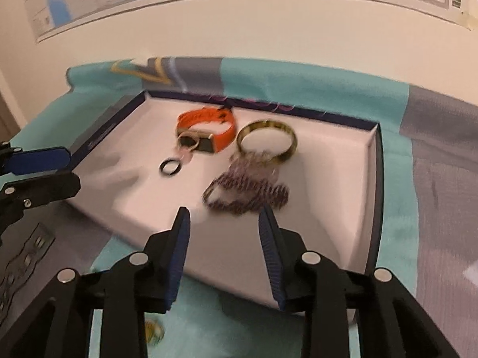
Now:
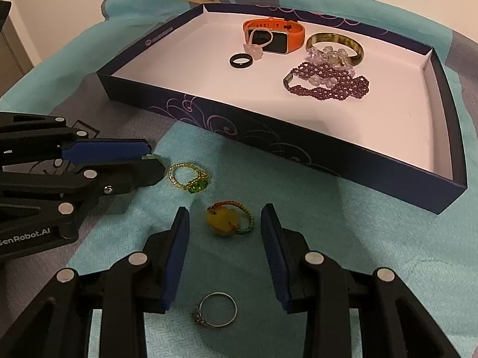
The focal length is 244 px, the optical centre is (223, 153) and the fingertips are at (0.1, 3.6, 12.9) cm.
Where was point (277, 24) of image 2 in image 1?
[211, 116]
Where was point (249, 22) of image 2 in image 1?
[183, 115]
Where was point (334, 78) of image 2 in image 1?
[252, 190]
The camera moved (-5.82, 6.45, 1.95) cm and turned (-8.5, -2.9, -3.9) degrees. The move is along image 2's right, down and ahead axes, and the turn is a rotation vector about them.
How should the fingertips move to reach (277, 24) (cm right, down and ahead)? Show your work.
Match in image 1: (211, 116)
Lens distortion: too large to triangulate
Depth ≈ 25.4 cm
Right of the camera ≈ 6.4 cm
Down from the camera ≈ -15.1 cm
From the fingertips = (right, down, depth) - fingertips = (6.4, -15.1, 25.4) - (0.1, 3.6, 12.9) = (6.3, -18.7, 12.5) cm
Between the fingers? no
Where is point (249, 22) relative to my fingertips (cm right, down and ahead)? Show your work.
Match in image 1: (183, 115)
Lens distortion: too large to triangulate
Depth ≈ 25.4 cm
Right of the camera ≈ 3.0 cm
Down from the camera ≈ -15.3 cm
From the fingertips = (right, down, depth) - fingertips = (3.0, -15.3, 25.4) - (0.1, 3.6, 12.9) = (2.9, -18.9, 12.5) cm
Between the fingers? no
